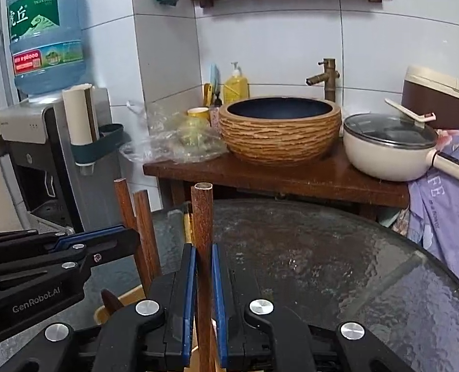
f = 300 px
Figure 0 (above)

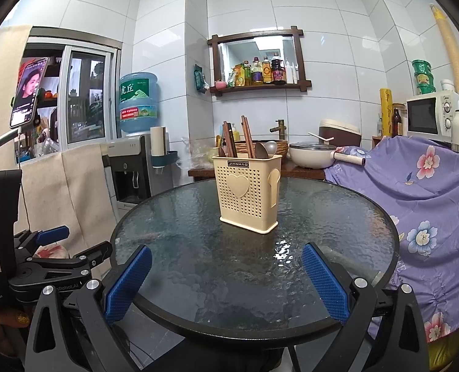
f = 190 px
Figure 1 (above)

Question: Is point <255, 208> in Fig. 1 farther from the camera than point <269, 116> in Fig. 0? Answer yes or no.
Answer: no

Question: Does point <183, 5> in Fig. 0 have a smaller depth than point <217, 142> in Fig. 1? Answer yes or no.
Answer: yes

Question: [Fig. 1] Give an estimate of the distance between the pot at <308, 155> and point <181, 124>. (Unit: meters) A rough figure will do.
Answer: 0.79 m

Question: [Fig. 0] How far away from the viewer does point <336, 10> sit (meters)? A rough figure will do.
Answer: 0.89 m

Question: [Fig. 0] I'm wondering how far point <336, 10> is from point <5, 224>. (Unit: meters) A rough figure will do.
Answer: 1.48 m

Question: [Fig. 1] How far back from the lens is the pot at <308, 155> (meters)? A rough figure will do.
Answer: 0.91 m

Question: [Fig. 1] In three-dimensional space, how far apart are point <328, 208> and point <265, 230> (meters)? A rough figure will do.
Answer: 0.23 m

